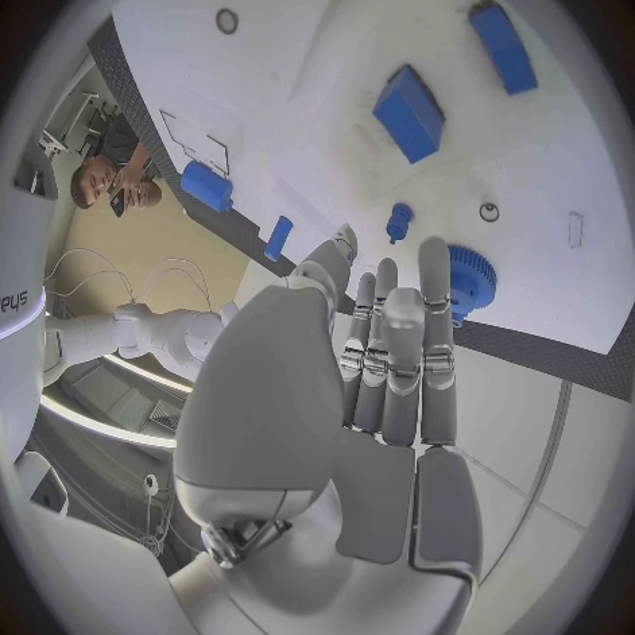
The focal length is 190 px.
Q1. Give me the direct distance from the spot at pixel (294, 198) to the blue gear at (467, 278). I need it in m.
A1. 0.147

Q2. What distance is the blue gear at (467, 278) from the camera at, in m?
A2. 0.097

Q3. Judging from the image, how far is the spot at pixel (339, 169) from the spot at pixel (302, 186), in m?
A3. 0.044

